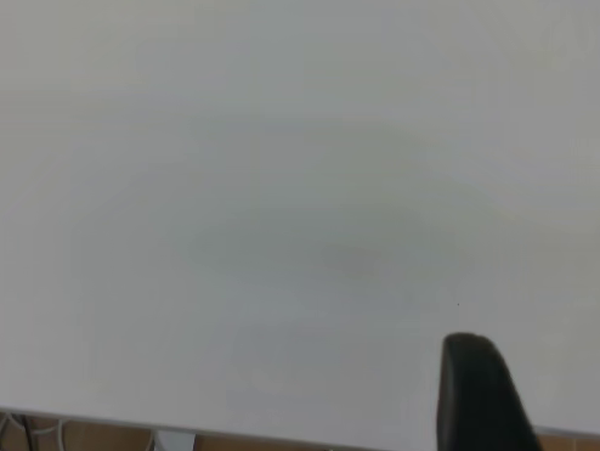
what is distance between the spot at (37, 343) and the spot at (457, 271)
In centimeters, please. A rough figure will do. 28 cm.
In three-dimensional space, how far apart are the spot at (469, 266) and the spot at (531, 58) in centimeters? A rough figure will do. 19 cm.
Estimate the true distance between the spot at (373, 323) and the spot at (262, 92). In centimeters, please. A rough figure will do. 20 cm.
Quick one: the spot at (531, 58) or the spot at (157, 328), which is farther out from the camera? The spot at (531, 58).
quick check: the spot at (262, 92) or the spot at (373, 323) closer to cam? The spot at (373, 323).
How far does the spot at (457, 271) lie from the point of view of this shot in centimeters? A rough figure will do. 50 cm.
